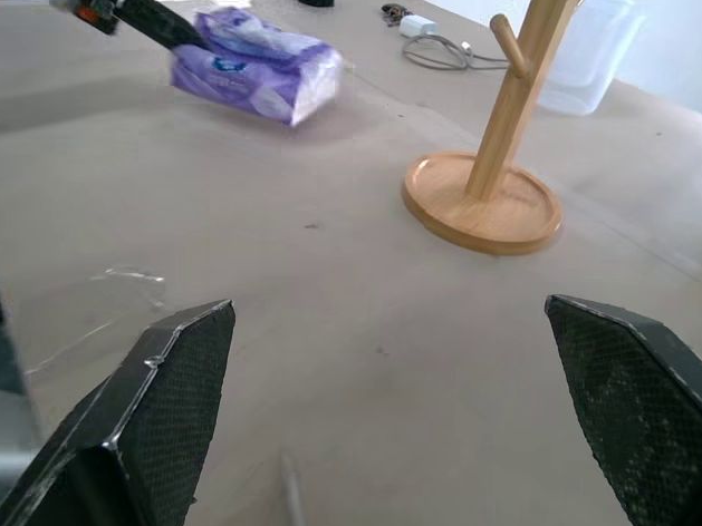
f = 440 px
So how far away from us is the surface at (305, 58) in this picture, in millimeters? 385 millimeters
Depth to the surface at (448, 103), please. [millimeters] 485 millimeters
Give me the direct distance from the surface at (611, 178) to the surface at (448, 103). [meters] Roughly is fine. 0.19 meters
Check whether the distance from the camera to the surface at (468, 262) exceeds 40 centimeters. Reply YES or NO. NO
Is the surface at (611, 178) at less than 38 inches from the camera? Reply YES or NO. YES
